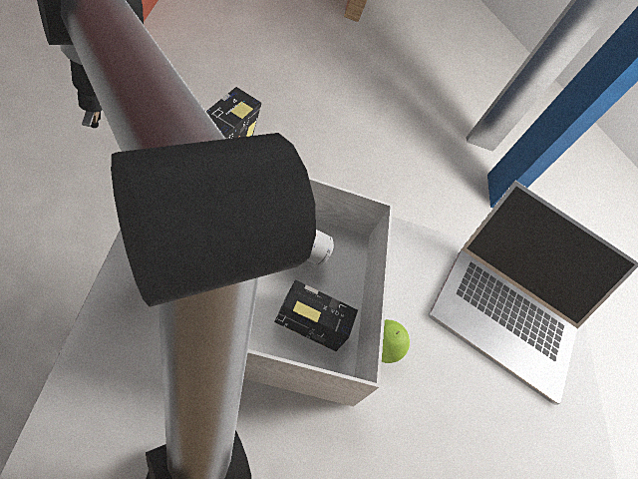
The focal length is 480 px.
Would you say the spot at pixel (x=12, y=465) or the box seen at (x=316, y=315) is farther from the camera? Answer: box seen at (x=316, y=315)
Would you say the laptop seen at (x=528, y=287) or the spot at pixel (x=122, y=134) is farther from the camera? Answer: laptop seen at (x=528, y=287)
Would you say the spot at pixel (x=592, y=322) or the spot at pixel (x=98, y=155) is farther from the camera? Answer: spot at pixel (x=592, y=322)
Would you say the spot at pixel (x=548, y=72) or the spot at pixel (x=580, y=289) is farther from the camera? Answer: spot at pixel (x=548, y=72)
